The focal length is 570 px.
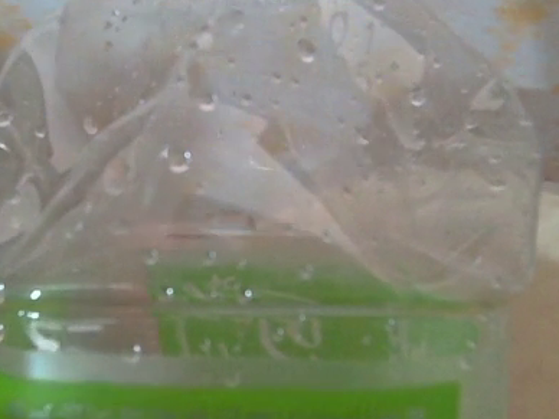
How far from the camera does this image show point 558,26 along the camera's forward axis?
0.37 metres

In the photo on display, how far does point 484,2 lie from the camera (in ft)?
1.20

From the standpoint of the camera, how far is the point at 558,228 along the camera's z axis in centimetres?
29.7

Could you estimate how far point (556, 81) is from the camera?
1.307ft

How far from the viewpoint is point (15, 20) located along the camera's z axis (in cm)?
38.6

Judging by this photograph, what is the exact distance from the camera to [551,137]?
0.43 m

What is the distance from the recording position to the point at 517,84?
40.1cm

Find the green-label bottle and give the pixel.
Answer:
[228, 300]

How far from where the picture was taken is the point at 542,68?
393 mm
